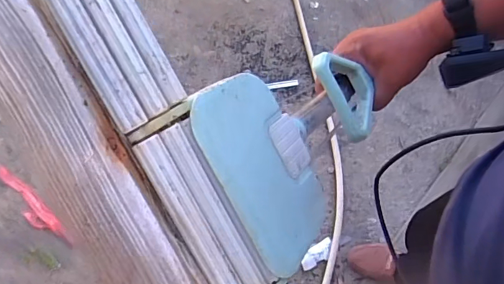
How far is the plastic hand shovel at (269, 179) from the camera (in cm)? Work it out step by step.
Edge pixels: (332, 53), (278, 278)
True size ≈ 20.2 cm
Size in pixels = √((332 − 278)² + (278 − 53)²) = 231 px
Focal length ≈ 430 px
Distance from the camera = focal length × true size ÷ size in pixels = 430 × 20.2 ÷ 231 = 37.6 cm
